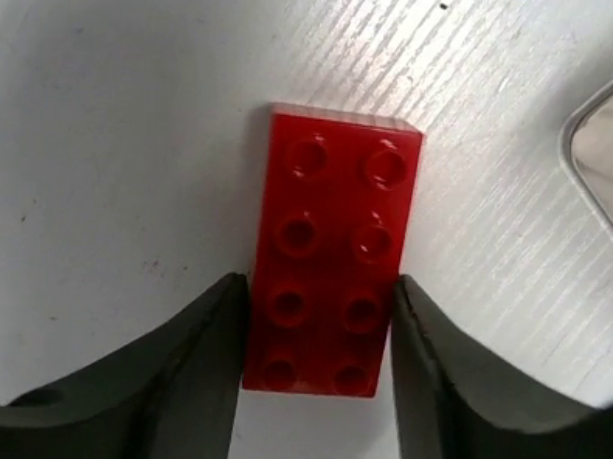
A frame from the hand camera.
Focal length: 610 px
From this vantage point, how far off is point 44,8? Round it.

About 5 inches

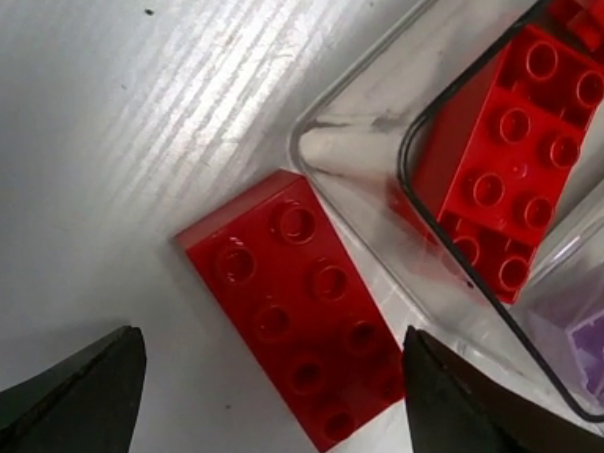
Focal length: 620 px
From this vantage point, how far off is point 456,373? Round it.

About 4 inches

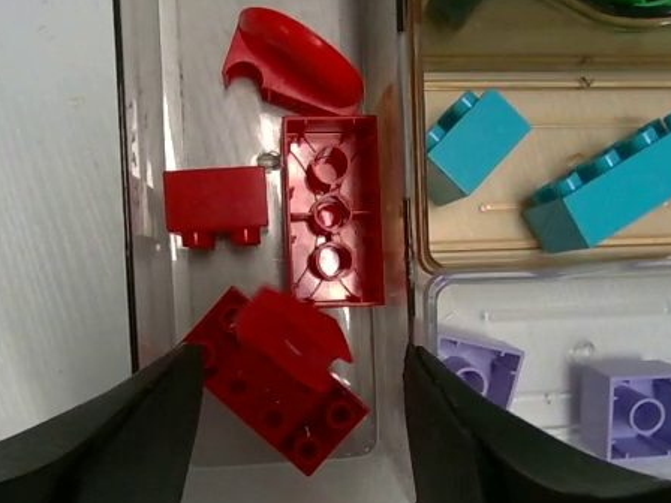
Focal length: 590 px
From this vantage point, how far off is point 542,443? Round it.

About 3 inches

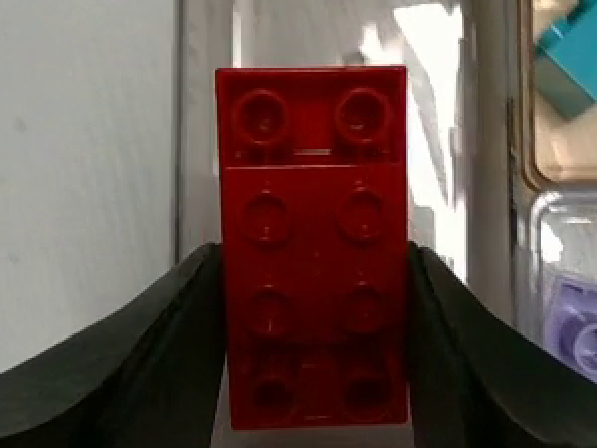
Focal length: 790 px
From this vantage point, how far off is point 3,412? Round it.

About 3 inches

